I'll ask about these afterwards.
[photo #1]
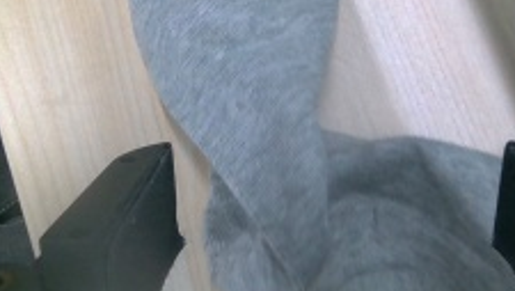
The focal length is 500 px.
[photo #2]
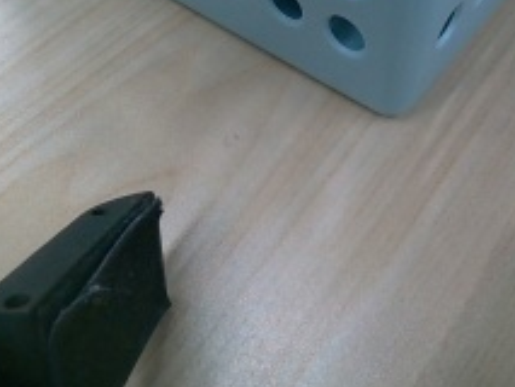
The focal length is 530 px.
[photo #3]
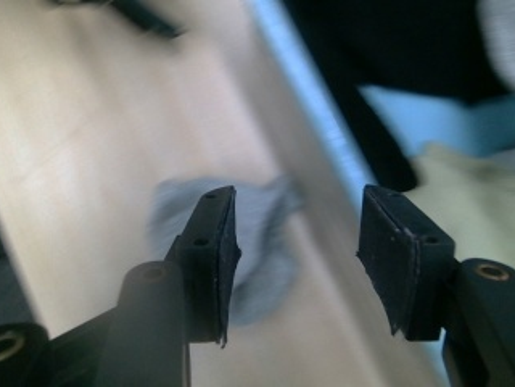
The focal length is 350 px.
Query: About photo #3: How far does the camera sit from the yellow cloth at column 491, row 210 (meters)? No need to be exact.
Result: 0.19 m
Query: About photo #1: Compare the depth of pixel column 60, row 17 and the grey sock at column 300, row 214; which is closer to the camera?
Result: The grey sock at column 300, row 214
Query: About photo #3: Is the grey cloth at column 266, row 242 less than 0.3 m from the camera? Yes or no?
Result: Yes
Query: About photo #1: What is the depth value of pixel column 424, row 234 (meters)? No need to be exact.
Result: 0.14 m
